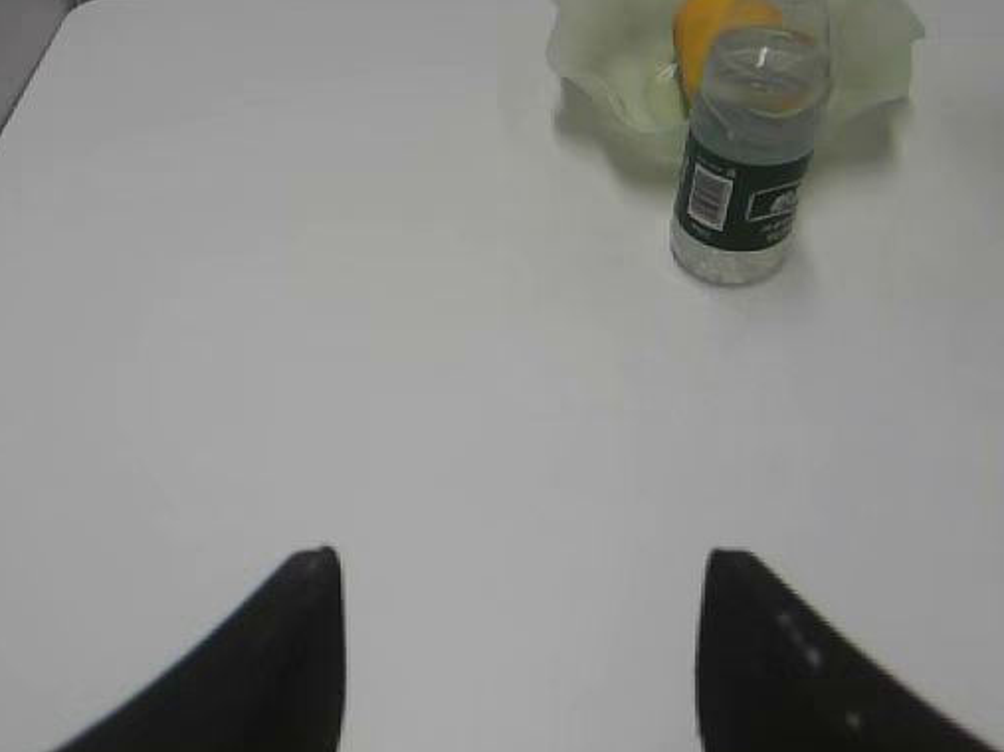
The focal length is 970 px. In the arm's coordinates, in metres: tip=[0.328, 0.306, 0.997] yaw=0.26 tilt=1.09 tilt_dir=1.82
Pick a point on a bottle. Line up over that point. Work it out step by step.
Bottle: pixel (753, 139)
Spot straight below the gripper: below the picture
Gap right in the picture: about 0.109 m
Gap up in the picture: about 0.300 m
Picture right, in the arm's axes = (cos(yaw), sin(yaw)) = (cos(0.26), sin(0.26)) = (0.966, 0.257)
Picture up, in the arm's axes = (-sin(yaw), cos(yaw)) = (-0.257, 0.966)
Move = gap right * picture right + gap up * picture up = 0.109 * (0.966, 0.257) + 0.300 * (-0.257, 0.966) = (0.028, 0.318) m
Goal = tip + move = (0.328, 0.306) + (0.028, 0.318) = (0.356, 0.624) m
Distance to move = sqrt(0.028^2 + 0.318^2) = 0.319 m
Lined up to begin with (within 0.02 m)? 0.319 >= 0.02, so no
